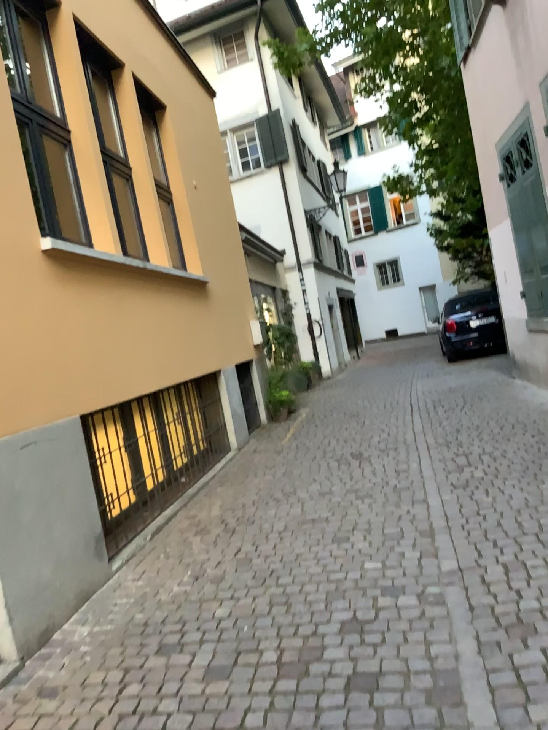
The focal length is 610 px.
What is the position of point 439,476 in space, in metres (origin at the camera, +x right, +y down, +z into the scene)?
(1.21, 0.87, 4.46)

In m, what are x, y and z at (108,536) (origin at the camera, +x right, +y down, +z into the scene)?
(-1.03, 1.13, 3.85)

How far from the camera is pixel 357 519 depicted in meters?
3.88

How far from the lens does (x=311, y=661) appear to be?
2.38m

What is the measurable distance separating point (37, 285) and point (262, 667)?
236cm

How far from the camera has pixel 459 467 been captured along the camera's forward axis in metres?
4.57

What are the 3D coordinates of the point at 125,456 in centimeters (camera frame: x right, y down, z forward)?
(-108, 73, 450)

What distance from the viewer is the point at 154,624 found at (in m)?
2.91

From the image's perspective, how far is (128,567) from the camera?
3.70 metres

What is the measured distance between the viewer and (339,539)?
3596 mm

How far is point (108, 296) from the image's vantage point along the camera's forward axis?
4.44 metres

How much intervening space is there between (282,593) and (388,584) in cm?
51

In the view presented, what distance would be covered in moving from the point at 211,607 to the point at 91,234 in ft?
9.18

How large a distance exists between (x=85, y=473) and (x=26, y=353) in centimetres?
84

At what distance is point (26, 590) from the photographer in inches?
115

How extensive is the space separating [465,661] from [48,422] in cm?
235

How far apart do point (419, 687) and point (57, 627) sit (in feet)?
6.14

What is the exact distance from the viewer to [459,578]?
2.85 meters
